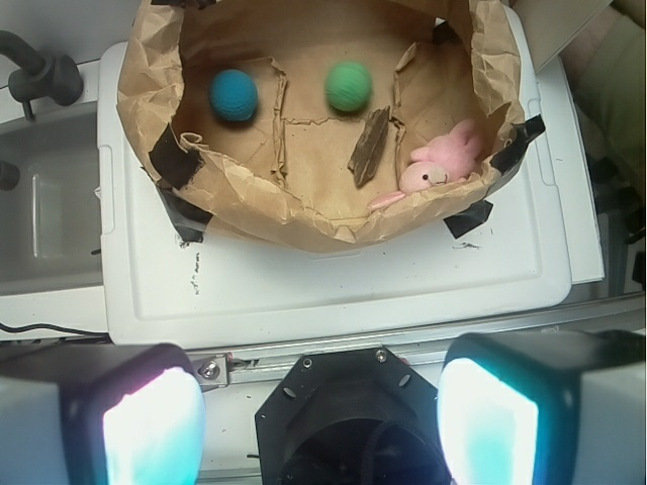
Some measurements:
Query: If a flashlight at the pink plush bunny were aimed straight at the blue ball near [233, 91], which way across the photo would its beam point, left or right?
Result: left
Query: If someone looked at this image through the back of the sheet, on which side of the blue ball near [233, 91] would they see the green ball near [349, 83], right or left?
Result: left
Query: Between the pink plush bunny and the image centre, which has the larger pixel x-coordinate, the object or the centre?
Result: the object
